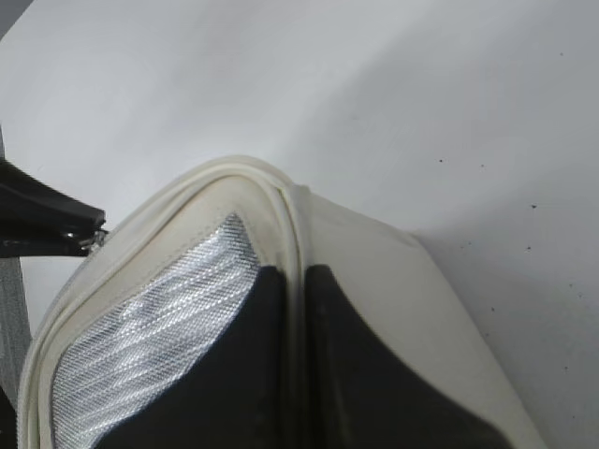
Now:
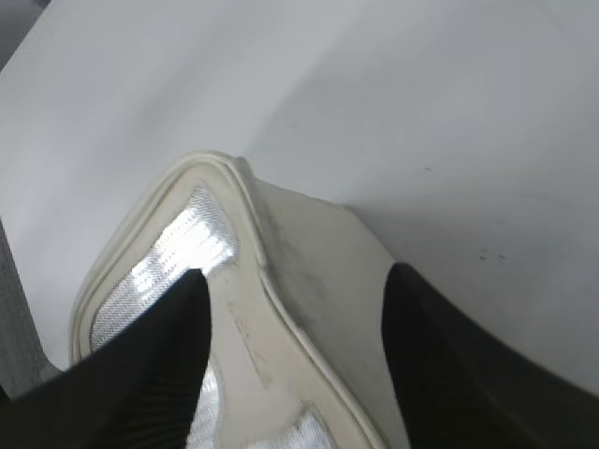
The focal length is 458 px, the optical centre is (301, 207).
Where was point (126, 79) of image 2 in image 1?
[154, 26]
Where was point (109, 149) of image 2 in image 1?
[124, 106]
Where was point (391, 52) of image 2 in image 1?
[502, 27]
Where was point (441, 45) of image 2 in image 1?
[578, 24]
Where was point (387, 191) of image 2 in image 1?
[471, 214]
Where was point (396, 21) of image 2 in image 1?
out of view
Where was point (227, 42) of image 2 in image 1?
out of view
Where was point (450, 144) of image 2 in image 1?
[575, 164]
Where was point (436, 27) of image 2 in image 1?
out of view
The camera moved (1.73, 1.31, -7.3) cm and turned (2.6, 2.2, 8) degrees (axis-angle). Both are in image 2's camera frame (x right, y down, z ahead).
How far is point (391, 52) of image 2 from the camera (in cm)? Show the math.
In image 1: (502, 27)
Lens distortion: small
With the camera's turn undone = (502, 27) rotated by (-2.6, -2.2, -8) degrees = (454, 29)
Disparity in x = 454 - 391 = 63 px
Pixels from centre = 454 - 301 = 153 px
Depth = (focal length * move right - pixels from centre * move ahead) / disparity = (458 * 1.73 - 153 * (-7.3)) / 63 = (792.34 - (-1116.9)) / 63 = 1909.24 / 63 = 30.3 cm
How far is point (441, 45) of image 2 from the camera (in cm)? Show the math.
In image 1: (578, 24)
Lens distortion: small
With the camera's turn undone = (578, 24) rotated by (-2.6, -2.2, -8) degrees = (524, 17)
Disparity in x = 524 - 441 = 83 px
Pixels from centre = 524 - 301 = 223 px
Depth = (focal length * move right - pixels from centre * move ahead) / disparity = (458 * 1.73 - 223 * (-7.3)) / 83 = (792.34 - (-1627.9)) / 83 = 2420.24 / 83 = 29.2 cm
